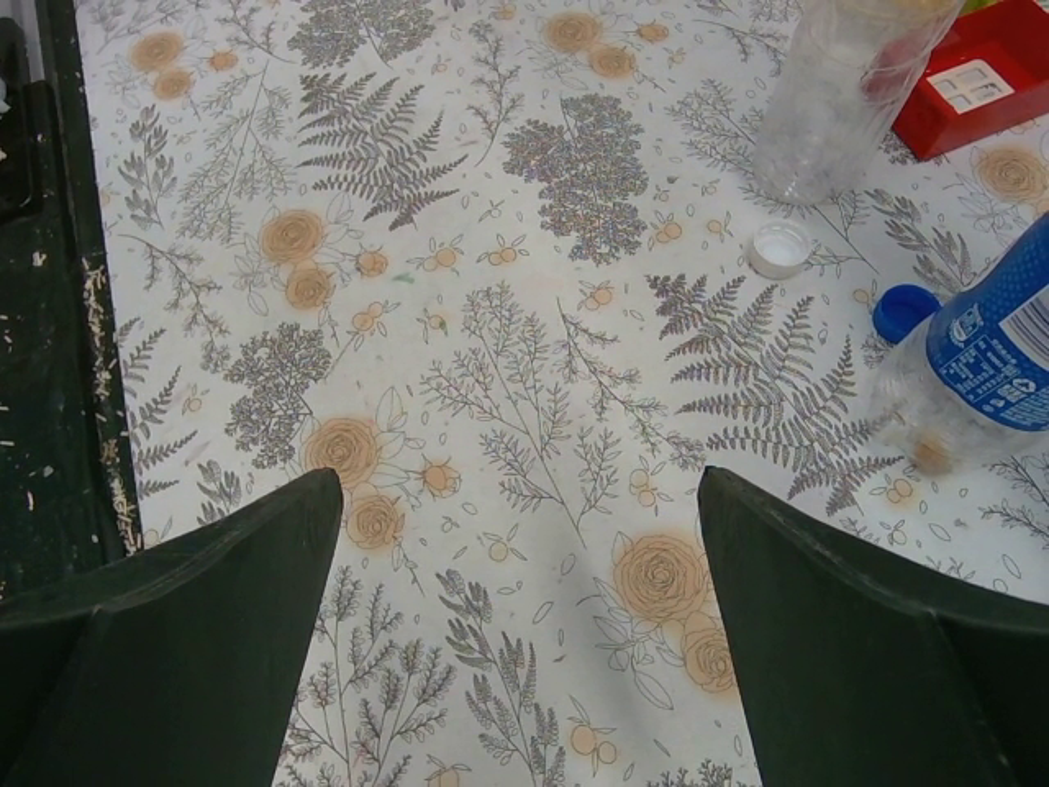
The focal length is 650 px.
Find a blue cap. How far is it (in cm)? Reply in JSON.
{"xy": [902, 310], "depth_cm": 33.1}
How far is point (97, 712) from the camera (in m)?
0.07
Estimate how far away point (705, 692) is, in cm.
27.8
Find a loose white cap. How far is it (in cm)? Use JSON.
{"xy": [779, 251], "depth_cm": 35.3}
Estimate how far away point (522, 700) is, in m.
0.28
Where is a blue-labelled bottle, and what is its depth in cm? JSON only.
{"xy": [985, 353], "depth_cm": 23.0}
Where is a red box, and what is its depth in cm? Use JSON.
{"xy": [985, 76], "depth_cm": 39.7}
